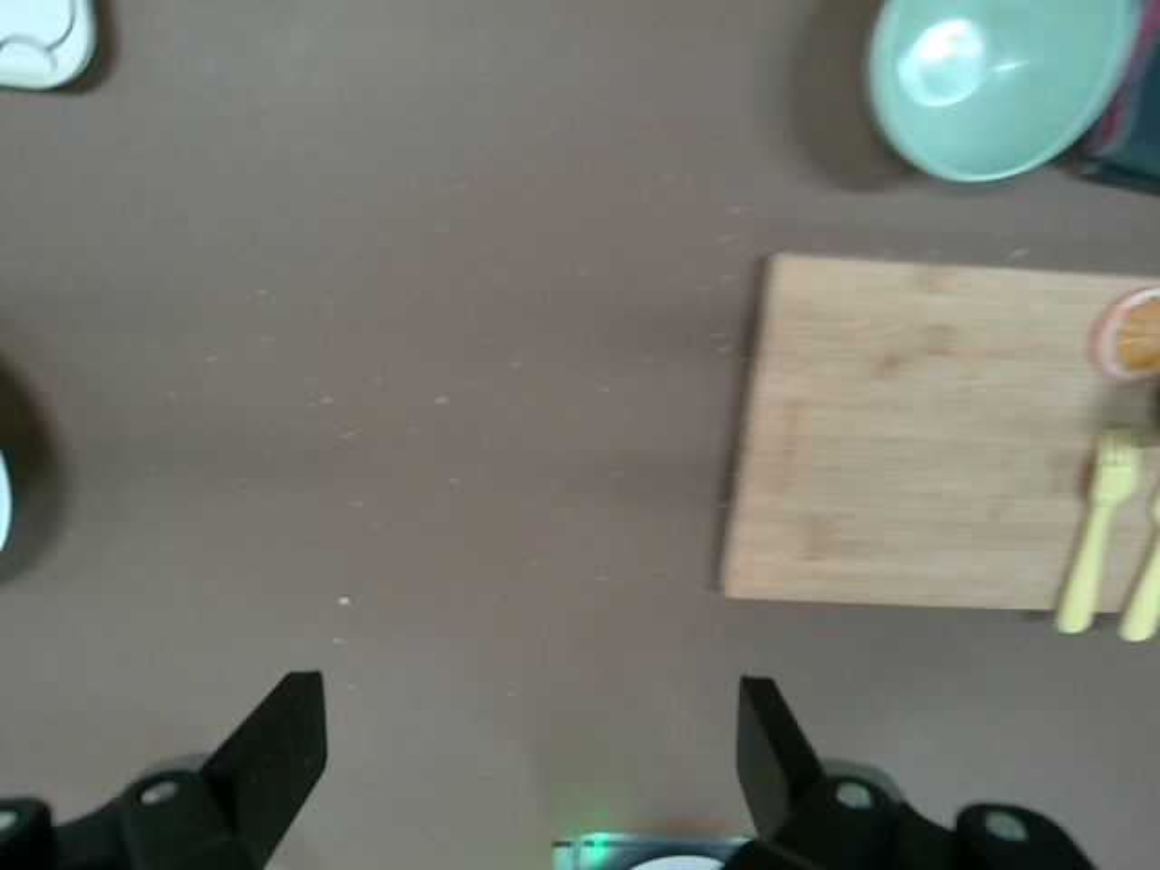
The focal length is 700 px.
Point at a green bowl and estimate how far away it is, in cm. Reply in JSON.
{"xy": [995, 73], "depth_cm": 37.3}
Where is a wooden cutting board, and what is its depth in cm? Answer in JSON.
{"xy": [907, 437], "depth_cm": 45.1}
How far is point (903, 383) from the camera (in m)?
0.44
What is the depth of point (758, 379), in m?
0.44
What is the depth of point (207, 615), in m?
0.52
